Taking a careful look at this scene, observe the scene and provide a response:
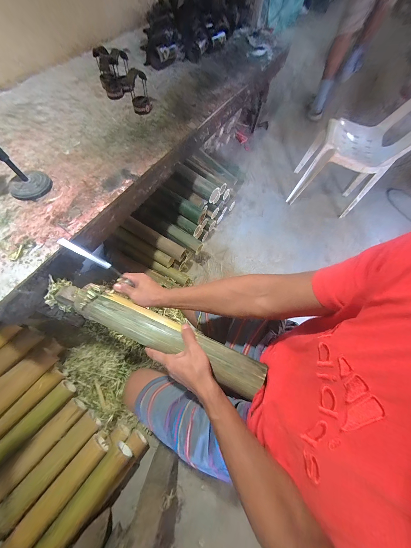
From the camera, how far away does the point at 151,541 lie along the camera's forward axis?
0.500 m

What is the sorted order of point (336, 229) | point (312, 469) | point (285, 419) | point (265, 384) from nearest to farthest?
point (312, 469) < point (285, 419) < point (265, 384) < point (336, 229)

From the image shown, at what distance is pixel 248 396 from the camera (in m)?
0.406

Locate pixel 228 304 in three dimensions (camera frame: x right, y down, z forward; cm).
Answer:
(4.6, 6.0, 40.4)

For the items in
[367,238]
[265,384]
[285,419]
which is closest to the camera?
[285,419]

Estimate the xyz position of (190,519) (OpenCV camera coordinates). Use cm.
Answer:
(-5.0, 80.7, 67.0)

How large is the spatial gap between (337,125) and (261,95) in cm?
55.3

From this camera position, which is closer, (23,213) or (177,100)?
(23,213)

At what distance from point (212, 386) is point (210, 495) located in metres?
0.684

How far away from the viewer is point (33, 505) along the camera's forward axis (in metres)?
0.593

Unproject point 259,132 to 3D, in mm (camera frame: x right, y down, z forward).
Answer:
(460, -1200, 1731)

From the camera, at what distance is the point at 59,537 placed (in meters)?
0.580

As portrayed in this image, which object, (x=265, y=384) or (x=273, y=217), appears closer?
(x=265, y=384)

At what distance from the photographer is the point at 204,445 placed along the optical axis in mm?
428

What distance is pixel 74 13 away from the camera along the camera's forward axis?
2.701 ft

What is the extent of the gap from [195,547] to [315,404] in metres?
0.789

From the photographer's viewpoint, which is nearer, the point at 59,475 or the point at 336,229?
the point at 59,475

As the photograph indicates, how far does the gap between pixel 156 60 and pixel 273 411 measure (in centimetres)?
134.5

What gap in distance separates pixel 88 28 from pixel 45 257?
1094 mm

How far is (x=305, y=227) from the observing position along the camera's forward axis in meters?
1.431

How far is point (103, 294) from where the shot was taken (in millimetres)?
481

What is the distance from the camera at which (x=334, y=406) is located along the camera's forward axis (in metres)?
0.236

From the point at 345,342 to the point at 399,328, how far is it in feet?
0.200
